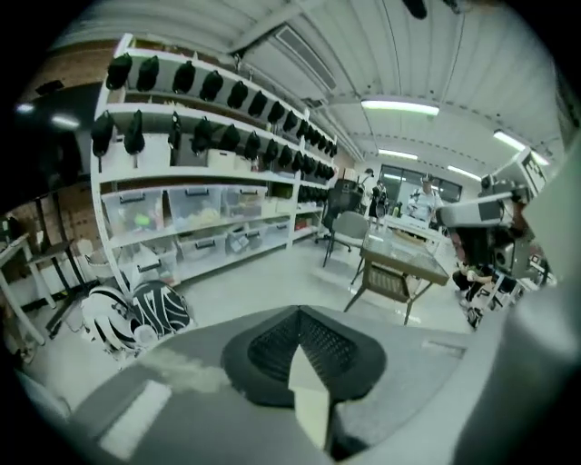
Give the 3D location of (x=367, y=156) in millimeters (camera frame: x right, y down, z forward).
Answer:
(2605, -2772, 4003)

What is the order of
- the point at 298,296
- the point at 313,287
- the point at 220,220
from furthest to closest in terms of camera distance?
the point at 313,287
the point at 298,296
the point at 220,220

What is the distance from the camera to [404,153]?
2.652 metres

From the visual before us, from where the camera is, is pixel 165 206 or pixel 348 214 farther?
pixel 348 214

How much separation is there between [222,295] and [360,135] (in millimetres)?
4441

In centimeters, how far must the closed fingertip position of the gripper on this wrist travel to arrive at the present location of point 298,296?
121.7

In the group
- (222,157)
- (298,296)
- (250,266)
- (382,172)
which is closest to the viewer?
(222,157)

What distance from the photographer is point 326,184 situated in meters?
2.416

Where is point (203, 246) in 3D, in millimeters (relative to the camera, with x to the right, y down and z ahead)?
(-723, 83, 1010)

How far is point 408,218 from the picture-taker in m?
1.315

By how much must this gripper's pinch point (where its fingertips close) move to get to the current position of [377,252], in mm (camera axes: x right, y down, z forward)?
(507, 46, 638)

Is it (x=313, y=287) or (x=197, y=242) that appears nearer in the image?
(x=197, y=242)

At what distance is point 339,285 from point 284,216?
1.143 m

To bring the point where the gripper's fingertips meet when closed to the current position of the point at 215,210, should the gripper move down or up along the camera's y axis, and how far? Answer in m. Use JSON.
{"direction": "up", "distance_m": 0.263}

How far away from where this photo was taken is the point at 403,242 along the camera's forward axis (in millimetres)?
1007

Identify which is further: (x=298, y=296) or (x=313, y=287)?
(x=313, y=287)

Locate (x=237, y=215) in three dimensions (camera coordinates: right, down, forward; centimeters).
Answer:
(-49.5, -18.9, 118.4)

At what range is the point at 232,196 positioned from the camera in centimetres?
107.2

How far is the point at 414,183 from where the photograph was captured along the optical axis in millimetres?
3427

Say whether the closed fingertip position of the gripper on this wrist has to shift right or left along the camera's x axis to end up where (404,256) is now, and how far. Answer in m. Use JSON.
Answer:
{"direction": "right", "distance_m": 0.720}

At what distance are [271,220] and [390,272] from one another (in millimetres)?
1435

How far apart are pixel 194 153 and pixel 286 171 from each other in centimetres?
104.3

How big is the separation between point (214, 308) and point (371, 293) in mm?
1526

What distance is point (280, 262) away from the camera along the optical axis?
1698 millimetres

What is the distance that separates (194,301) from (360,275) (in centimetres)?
181.5

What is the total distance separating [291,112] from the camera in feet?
3.810

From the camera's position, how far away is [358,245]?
4.792 ft
